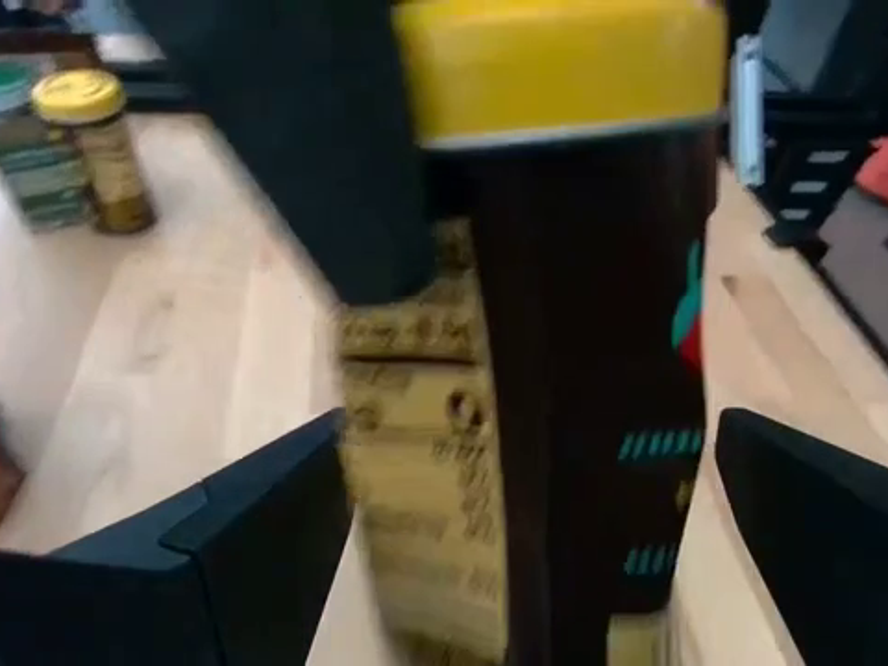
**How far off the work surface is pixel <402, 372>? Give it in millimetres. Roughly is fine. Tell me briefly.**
Its height is 254 mm.

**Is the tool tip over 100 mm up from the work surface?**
Yes

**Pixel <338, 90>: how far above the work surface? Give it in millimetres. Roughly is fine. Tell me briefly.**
It's 284 mm up.

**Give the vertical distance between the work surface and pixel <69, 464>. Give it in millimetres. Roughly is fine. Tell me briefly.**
Its height is 0 mm.

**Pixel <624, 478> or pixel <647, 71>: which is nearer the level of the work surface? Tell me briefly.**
Pixel <624, 478> is lower.

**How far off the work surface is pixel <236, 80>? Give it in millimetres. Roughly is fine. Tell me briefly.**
It's 283 mm up.

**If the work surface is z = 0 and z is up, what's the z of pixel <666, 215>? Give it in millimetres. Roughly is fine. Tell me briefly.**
Its height is 275 mm.

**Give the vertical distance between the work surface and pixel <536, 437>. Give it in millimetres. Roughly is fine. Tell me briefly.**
It's 254 mm up.

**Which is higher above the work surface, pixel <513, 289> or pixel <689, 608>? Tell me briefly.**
It's pixel <513, 289>.

